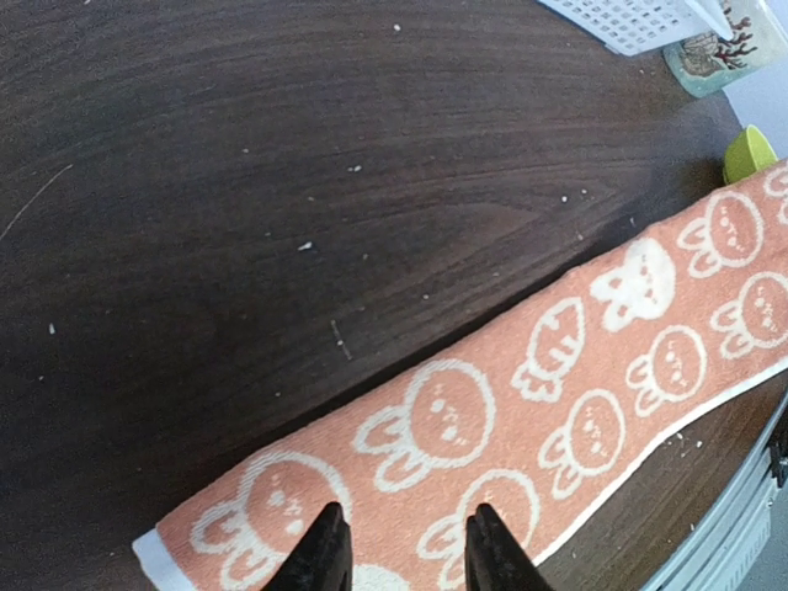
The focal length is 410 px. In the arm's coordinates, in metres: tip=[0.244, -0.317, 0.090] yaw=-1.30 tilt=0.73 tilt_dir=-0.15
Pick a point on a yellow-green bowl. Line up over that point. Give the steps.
Yellow-green bowl: at (751, 154)
Spot straight below the gripper: (347, 474)
Gap right in the image ≈ 0.361 m
Gap up in the image ≈ 0.243 m
Image right, in the arm's axes = (cos(yaw), sin(yaw)) = (cos(-1.30), sin(-1.30)) = (0.267, -0.964)
Image up, in the arm's axes = (-sin(yaw), cos(yaw)) = (0.964, 0.267)
Move = gap right × image right + gap up × image up = 0.361 × (0.267, -0.964) + 0.243 × (0.964, 0.267) = (0.331, -0.283) m
New position = tip + move = (0.244, -0.317) + (0.331, -0.283) = (0.575, -0.600) m
Length of the move = √(0.331² + (-0.283)²) = 0.435 m
Lined up already (within 0.02 m)? 0.435 ≥ 0.02, so no
